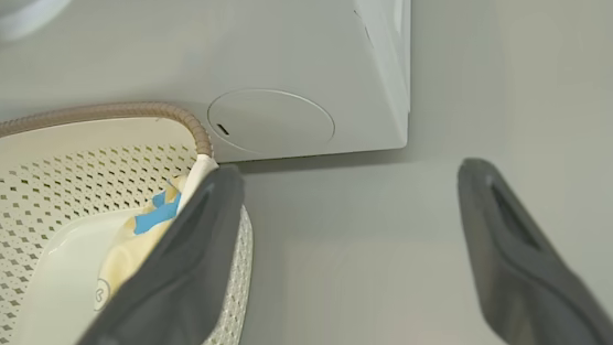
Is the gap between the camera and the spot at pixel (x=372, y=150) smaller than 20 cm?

No

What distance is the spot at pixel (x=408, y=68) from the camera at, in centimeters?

About 50.1 cm

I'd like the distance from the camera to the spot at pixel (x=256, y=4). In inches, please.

About 13.4 in

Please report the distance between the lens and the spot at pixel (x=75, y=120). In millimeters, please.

About 483 mm

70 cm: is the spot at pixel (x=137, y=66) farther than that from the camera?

No

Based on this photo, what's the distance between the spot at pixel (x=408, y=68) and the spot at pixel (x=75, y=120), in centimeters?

About 30.1 cm

